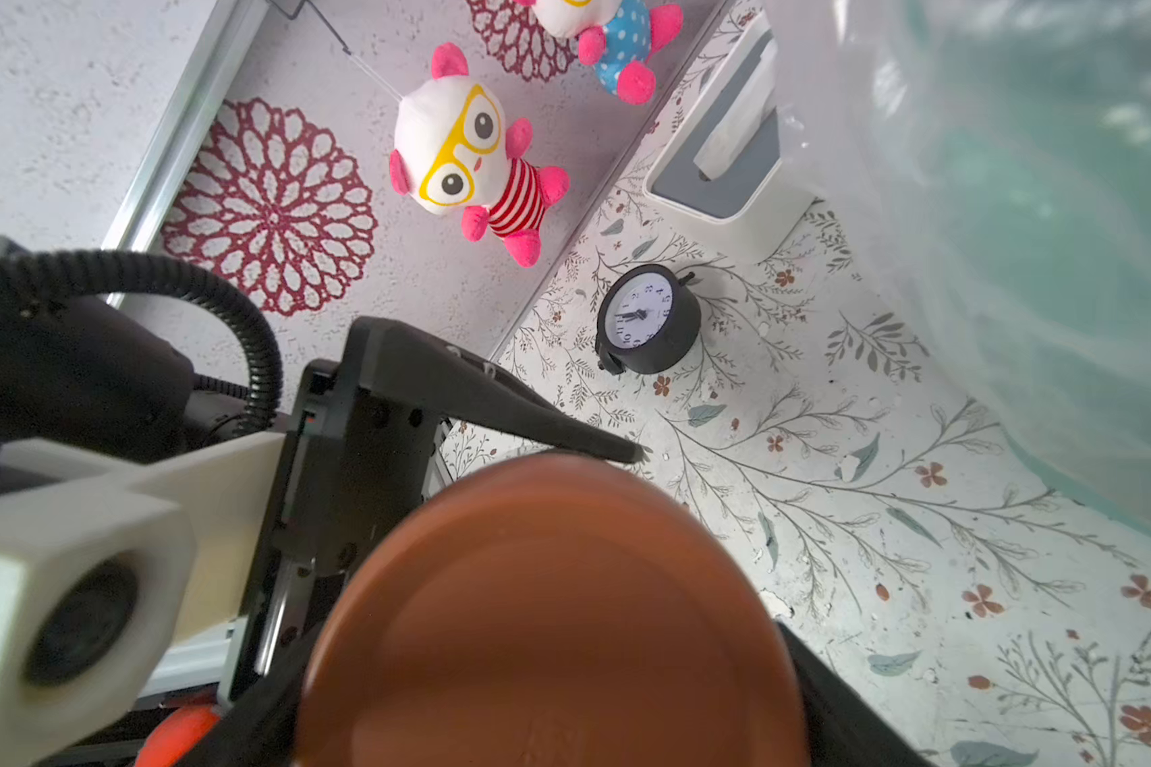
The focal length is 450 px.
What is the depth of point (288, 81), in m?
0.444
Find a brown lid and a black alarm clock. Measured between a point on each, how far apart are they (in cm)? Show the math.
Brown lid: at (549, 656), depth ≈ 6.9 cm
Black alarm clock: at (648, 321), depth ≈ 40.1 cm
Difference in the image plane ≈ 13.0 cm
Depth difference = 40.1 − 6.9 = 33.2 cm
Distance = √(difference in the image plane² + depth difference²) = √(13.0² + 33.2²) = 35.7 cm
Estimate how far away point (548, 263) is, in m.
0.612
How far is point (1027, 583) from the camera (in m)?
0.223
